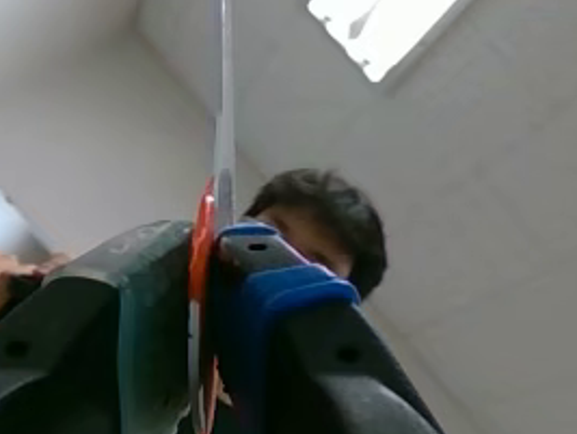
Of the pair the point at x=158, y=143 and the point at x=413, y=214, the one farther out is the point at x=158, y=143.
Looking through the camera, the point at x=398, y=104 is about 1.99 m away.
Between the point at x=148, y=184 and the point at x=539, y=335, the one that comes first in depth is the point at x=539, y=335.
The Euclidean distance from the point at x=413, y=214 to the point at x=59, y=312 measures 2.16 m.
The z-distance from the camera to the point at x=59, y=312 is 0.09 m.
Along the camera's viewing axis, the point at x=435, y=340 is 2.54 m out.
The direct distance between the point at x=158, y=143 and the point at x=539, y=335 works out to 1.22 m.
